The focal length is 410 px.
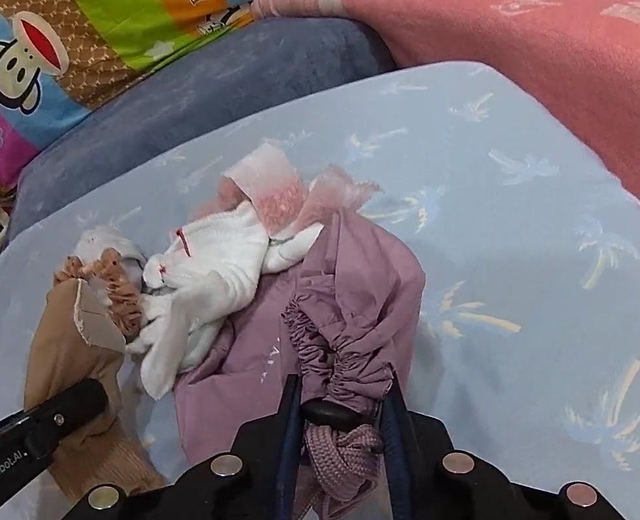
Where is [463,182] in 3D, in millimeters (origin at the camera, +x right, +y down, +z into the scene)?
(93, -51, 250)

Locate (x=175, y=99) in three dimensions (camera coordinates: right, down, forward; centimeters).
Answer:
(-24.2, -27.0, 61.3)

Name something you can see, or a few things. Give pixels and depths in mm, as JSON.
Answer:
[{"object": "pouch", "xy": [341, 302], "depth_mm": 122}, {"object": "bed", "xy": [537, 242], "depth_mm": 202}, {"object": "pink blanket", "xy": [636, 65], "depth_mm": 245}]

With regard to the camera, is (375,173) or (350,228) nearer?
(350,228)

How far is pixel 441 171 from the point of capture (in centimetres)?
26.5

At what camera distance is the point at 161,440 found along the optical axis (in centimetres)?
19.4

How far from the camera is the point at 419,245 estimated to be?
22.8cm

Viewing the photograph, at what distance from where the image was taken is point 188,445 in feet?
0.52

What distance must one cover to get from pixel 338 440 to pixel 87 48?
0.92 meters

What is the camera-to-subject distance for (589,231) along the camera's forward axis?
0.19 m

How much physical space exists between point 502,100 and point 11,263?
0.61 meters

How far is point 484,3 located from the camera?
38.1cm

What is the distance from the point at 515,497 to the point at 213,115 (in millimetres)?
606

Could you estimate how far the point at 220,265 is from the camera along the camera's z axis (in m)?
0.22

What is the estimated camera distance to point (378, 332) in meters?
0.12

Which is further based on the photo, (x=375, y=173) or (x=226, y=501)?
(x=375, y=173)

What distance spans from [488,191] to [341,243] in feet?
0.48

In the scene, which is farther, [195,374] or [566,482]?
[195,374]
